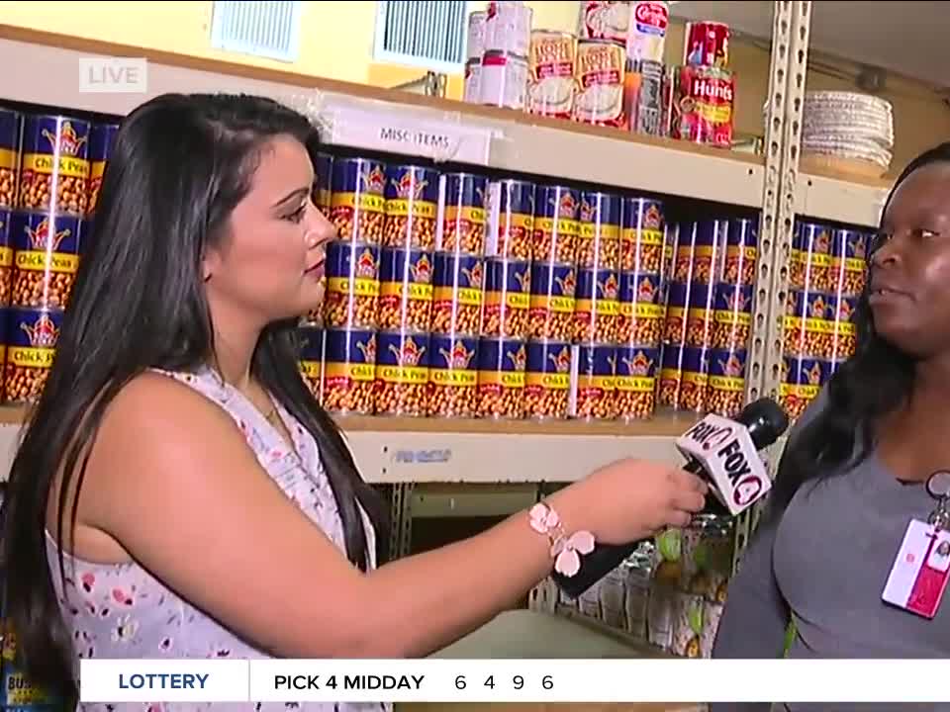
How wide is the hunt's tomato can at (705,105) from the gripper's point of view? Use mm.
Approx. 79 millimetres
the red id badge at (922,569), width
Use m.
Approx. 0.057 metres
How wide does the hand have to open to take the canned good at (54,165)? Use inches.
Approx. 2.8 inches
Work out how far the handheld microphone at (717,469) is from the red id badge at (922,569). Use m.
Approx. 0.225 metres
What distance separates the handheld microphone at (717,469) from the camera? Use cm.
Approx. 181.4 centimetres
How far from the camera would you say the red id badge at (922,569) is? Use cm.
Approx. 177.8 centimetres
